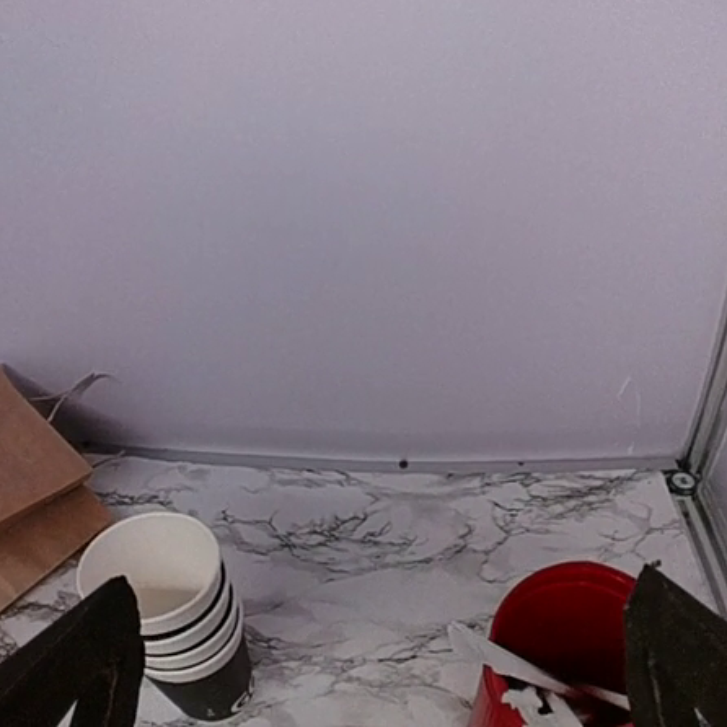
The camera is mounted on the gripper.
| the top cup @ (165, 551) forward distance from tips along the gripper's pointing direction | 171 millimeters. |
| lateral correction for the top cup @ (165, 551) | Left. |
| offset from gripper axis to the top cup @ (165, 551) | Left by 137 millimeters, then down by 183 millimeters. |
